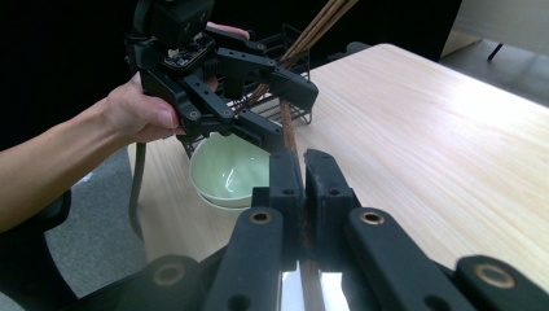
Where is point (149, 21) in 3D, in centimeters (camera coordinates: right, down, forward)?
(-8.3, -8.9, 18.7)

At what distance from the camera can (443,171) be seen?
364mm

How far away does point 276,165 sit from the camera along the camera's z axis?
9.7 centimetres

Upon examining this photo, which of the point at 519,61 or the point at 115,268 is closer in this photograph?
the point at 115,268

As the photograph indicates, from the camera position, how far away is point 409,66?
56.2 cm

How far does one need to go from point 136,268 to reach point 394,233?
3.876 ft

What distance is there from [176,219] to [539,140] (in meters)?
0.500

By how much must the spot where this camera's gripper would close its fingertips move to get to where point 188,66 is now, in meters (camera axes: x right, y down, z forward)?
(-0.072, -0.071, 0.095)

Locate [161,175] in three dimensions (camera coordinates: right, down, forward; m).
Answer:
(-0.173, 0.033, 0.431)

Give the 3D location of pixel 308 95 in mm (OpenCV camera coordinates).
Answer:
(28, -48, 228)

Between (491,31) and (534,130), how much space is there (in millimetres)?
1372

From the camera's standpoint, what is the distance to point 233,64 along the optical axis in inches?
9.11

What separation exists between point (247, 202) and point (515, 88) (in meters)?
1.843

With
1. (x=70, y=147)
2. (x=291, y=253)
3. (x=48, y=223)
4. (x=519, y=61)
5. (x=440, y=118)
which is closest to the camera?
(x=291, y=253)

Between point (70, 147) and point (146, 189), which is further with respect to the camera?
point (146, 189)

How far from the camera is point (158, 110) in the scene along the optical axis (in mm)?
202

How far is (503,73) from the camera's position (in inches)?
63.60

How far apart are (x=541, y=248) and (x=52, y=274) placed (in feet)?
2.073

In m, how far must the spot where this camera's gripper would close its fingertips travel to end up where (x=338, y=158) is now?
0.305

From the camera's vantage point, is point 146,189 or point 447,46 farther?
point 447,46

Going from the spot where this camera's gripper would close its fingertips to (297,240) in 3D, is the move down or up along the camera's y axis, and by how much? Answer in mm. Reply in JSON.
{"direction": "down", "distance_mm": 17}

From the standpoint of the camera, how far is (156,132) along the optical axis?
275 mm

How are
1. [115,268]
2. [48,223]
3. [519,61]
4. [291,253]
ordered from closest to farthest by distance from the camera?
[291,253]
[48,223]
[115,268]
[519,61]

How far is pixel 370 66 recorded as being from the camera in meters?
0.582

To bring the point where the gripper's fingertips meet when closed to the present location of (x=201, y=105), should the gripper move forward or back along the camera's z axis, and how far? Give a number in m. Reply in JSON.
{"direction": "forward", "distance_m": 0.088}

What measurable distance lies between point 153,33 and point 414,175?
33.7 cm

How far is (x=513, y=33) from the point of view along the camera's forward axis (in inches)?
51.98
